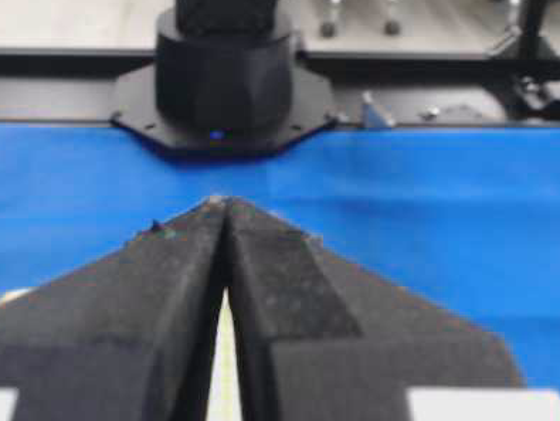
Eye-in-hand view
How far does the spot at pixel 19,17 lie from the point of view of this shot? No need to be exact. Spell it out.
three thousand seventy-six millimetres
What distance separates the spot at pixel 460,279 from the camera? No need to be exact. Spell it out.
six hundred thirty millimetres
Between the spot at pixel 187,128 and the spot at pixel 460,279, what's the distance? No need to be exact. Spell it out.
two hundred seventy millimetres
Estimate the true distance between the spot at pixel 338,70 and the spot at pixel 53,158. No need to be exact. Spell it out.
three hundred twenty millimetres
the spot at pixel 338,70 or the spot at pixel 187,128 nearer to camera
the spot at pixel 187,128
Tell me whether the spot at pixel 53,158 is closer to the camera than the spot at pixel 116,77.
yes
